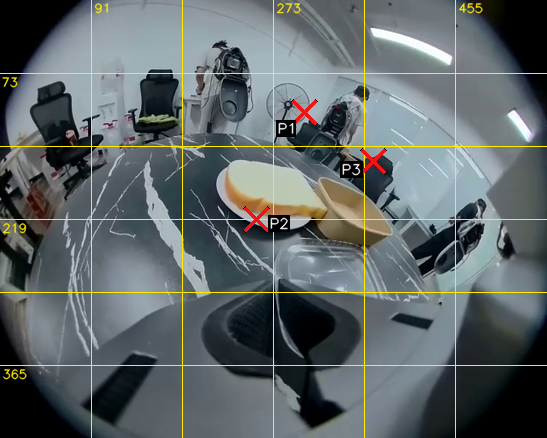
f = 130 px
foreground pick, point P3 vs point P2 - point P2
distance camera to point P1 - 203 cm
